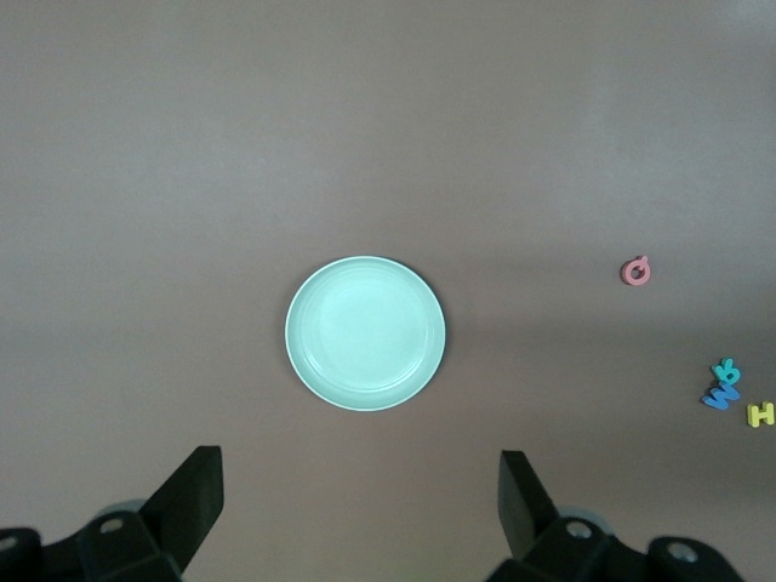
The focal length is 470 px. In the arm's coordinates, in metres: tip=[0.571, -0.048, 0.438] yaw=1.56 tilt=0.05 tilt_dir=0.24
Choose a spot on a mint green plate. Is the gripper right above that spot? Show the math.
Mint green plate: pixel (365, 321)
Spot straight below the gripper: (379, 298)
Gap right in the picture ≈ -0.019 m
Gap up in the picture ≈ -0.031 m
Picture right, in the arm's axes = (cos(yaw), sin(yaw)) = (cos(1.56), sin(1.56)) = (0.011, 1.000)
Picture up, in the arm's axes = (-sin(yaw), cos(yaw)) = (-1.000, 0.011)
Move = gap right · picture right + gap up · picture up = -0.019 · (0.011, 1.000) + (-0.031) · (-1.000, 0.011) = (0.031, -0.019) m
Goal = tip + move = (0.571, -0.048) + (0.031, -0.019) = (0.602, -0.067) m
Distance to move = √(0.031² + (-0.019)²) = 0.036 m
Lined up (within 0.02 m)? 0.036 ≥ 0.02, so no
